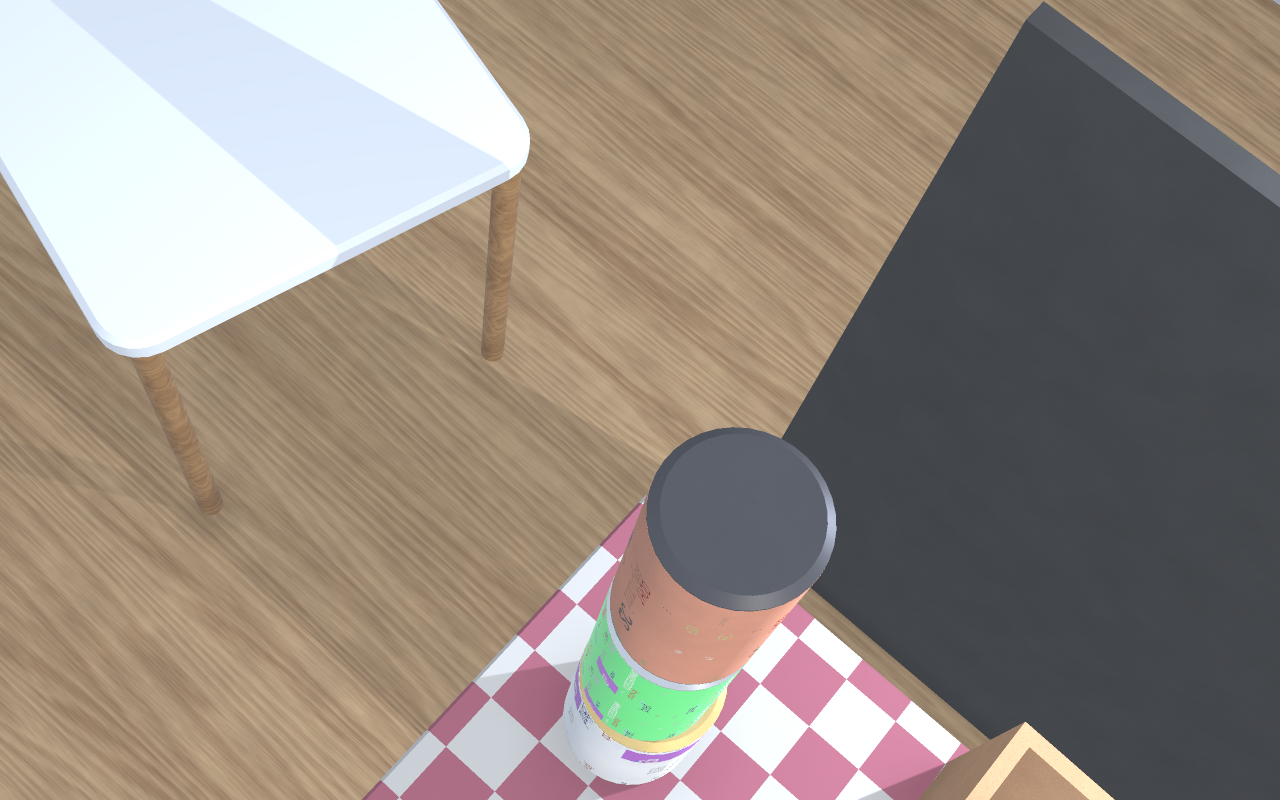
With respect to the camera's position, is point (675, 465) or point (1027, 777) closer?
point (675, 465)

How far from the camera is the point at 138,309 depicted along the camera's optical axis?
1264mm

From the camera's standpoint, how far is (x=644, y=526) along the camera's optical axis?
49.7cm

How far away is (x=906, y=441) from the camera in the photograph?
133.3cm

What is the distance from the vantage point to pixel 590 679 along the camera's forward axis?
2.222ft

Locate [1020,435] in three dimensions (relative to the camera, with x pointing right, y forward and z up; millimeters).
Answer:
(313, 1199, -29)

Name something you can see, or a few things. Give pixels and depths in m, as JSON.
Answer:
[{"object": "can", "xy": [720, 553], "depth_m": 0.487}]

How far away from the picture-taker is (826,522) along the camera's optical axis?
49.6 centimetres

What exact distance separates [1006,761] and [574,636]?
251mm

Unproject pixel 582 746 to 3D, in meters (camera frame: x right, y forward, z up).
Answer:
(-0.030, 0.767, -0.183)

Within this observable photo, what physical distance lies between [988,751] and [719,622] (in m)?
0.306

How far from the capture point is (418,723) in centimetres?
160.8

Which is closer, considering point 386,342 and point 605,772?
point 605,772

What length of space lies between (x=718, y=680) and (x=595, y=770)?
0.708ft

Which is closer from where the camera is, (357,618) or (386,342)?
(357,618)

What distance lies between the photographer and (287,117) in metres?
1.359

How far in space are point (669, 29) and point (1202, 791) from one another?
3.924ft

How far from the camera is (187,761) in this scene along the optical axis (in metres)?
1.561
